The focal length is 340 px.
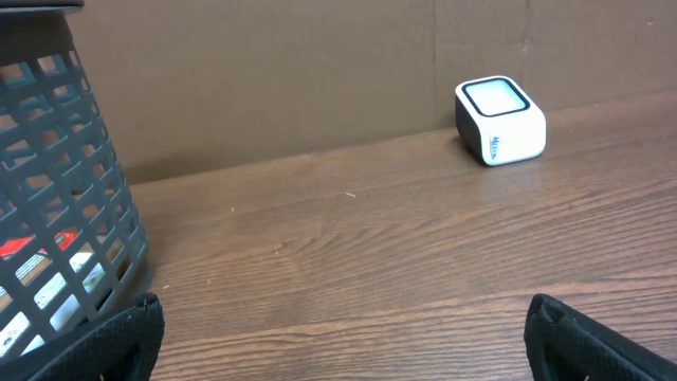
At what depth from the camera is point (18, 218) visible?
219mm

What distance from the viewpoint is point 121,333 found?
76 mm

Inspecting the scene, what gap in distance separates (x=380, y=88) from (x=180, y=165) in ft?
1.33

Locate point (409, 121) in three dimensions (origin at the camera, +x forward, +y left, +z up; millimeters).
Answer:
(620, -125, 128)

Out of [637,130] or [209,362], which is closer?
[209,362]

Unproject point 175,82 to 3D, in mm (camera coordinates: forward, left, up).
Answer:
(584, 284, 188)

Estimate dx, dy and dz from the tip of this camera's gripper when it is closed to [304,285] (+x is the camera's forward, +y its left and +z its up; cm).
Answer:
(24.8, 3.6, -5.9)

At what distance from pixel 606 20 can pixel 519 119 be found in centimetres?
27.2

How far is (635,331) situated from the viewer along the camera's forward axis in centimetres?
24.5

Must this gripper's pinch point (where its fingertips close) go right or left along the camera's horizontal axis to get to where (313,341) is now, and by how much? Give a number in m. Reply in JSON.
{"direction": "left", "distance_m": 0.022}

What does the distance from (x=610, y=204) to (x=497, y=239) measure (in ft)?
0.45

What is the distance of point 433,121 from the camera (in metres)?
0.62

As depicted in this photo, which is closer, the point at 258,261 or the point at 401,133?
the point at 258,261

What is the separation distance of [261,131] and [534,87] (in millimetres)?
488

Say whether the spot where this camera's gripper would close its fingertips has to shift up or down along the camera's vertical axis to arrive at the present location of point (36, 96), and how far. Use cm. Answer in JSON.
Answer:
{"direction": "up", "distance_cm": 10.4}

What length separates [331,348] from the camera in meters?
0.28

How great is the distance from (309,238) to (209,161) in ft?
1.14

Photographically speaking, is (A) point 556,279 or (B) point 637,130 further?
(B) point 637,130

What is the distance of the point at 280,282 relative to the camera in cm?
35.4

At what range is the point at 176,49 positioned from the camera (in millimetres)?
558

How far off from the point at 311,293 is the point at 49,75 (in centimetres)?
27.7

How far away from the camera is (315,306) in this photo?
318 millimetres

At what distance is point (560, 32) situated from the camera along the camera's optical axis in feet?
1.80

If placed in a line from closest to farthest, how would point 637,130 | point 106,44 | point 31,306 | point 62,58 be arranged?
point 31,306 → point 62,58 → point 637,130 → point 106,44

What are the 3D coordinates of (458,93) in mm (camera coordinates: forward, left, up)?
(508, -174, 146)

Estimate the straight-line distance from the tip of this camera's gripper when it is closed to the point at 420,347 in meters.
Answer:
0.20

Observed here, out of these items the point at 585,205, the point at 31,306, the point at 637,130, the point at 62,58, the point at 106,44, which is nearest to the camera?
the point at 31,306
